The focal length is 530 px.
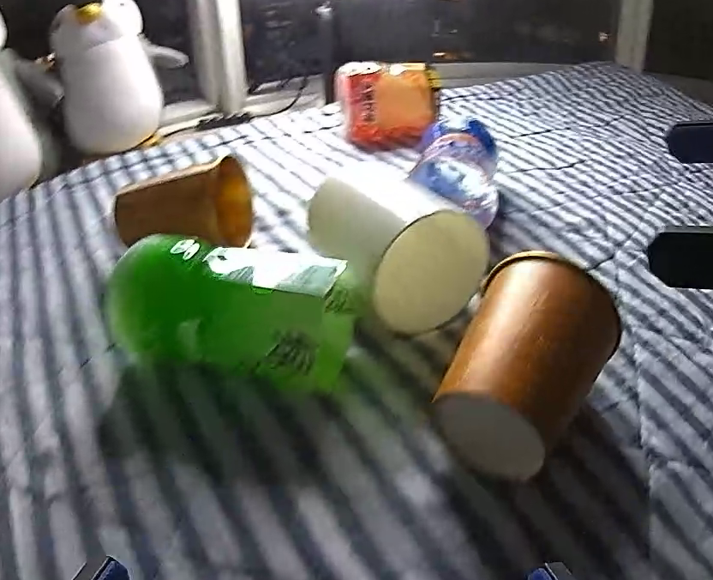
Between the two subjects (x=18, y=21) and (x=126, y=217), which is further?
(x=18, y=21)

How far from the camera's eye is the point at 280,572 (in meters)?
0.181

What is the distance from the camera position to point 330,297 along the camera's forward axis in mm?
232

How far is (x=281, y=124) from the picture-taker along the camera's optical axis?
608 mm

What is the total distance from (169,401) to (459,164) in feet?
0.806

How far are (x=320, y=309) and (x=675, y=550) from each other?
196 mm

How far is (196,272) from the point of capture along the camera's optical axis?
0.820ft

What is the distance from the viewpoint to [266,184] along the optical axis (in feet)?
1.548

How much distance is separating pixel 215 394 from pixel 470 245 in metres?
0.157

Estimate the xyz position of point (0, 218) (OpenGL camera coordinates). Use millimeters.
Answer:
(-366, 96, -461)

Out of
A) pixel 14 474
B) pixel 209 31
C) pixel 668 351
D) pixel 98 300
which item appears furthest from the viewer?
pixel 209 31

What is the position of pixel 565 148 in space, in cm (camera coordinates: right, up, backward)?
(23.7, 17.2, -56.3)

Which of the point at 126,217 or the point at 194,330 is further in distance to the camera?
the point at 126,217

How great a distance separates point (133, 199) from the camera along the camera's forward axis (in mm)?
347

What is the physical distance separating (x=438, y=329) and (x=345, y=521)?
0.441 ft

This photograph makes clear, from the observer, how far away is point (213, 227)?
33.0 centimetres

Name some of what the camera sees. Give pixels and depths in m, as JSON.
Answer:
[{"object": "cup", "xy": [528, 364], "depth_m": 0.198}]

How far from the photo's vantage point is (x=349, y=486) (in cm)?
21.5
